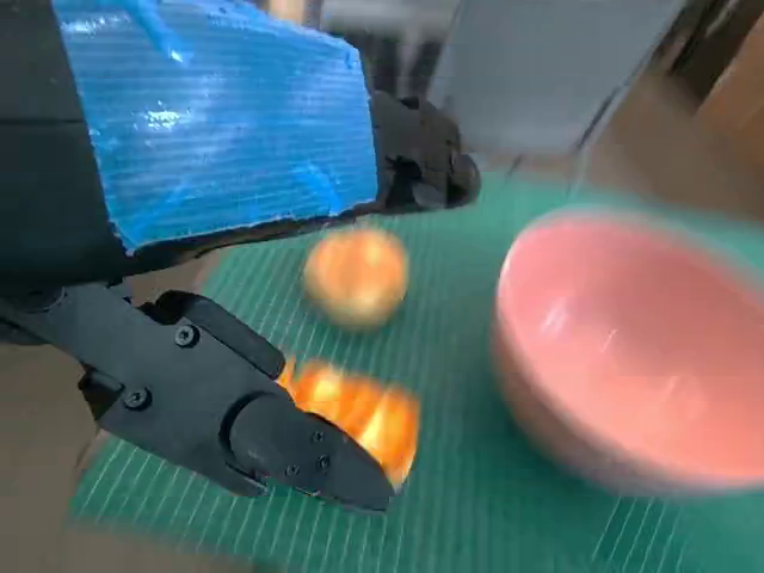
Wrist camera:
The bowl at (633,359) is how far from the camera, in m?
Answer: Close to 0.347 metres.
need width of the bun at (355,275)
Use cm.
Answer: Something like 7.9 centimetres.
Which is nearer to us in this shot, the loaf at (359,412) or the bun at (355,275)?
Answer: Closer: the loaf
